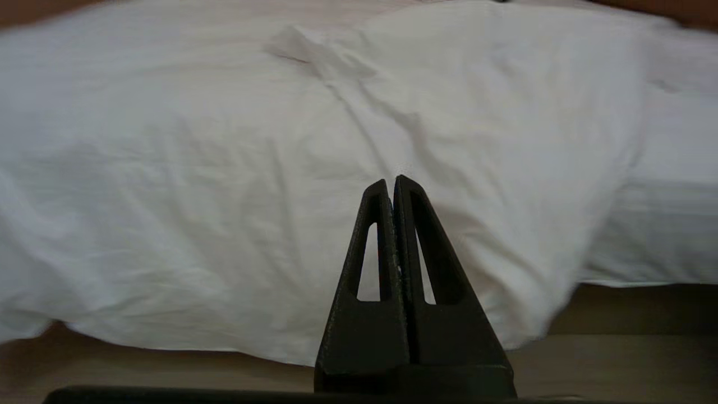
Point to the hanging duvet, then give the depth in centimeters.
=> 224,167, 54.0 cm
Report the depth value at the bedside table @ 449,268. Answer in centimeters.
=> No bedside table in this image
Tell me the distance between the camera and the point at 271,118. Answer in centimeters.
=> 56.5
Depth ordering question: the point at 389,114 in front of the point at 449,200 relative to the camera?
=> No
